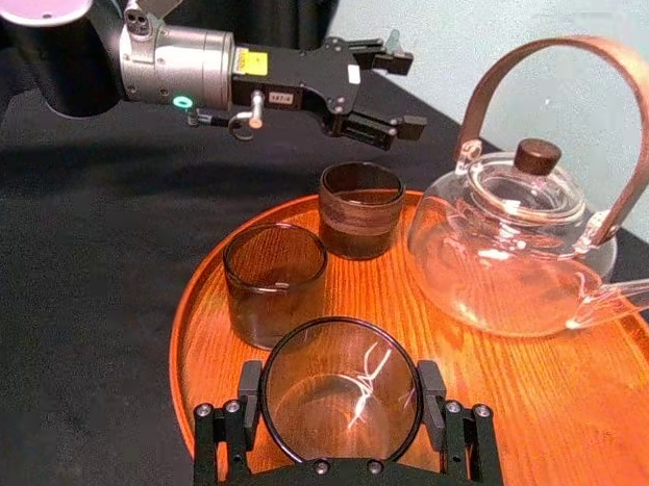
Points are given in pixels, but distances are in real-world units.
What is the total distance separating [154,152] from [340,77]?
0.907 feet

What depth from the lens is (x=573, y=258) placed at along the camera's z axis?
10.04 inches

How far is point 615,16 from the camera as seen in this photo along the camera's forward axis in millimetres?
401

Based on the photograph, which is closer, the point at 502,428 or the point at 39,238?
the point at 502,428

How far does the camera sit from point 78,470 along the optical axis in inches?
8.37

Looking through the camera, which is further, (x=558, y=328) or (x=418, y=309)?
(x=418, y=309)

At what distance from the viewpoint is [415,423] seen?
0.165 m

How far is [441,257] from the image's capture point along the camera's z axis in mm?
292

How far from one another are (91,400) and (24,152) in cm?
37.5

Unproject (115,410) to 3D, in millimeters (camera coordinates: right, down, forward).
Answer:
(-124, 100, 239)

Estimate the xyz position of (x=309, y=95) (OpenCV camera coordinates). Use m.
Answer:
(-0.011, -0.115, 0.321)

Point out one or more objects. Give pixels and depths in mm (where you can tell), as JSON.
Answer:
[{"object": "glass", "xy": [341, 400]}, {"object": "tray", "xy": [189, 320], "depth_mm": 292}]

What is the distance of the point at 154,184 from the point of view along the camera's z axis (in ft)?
1.439

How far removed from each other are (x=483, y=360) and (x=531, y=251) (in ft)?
0.265

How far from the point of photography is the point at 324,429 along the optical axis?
18.9 centimetres

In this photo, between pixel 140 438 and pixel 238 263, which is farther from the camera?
pixel 238 263

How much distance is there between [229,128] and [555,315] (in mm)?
272

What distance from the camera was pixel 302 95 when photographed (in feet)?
1.060
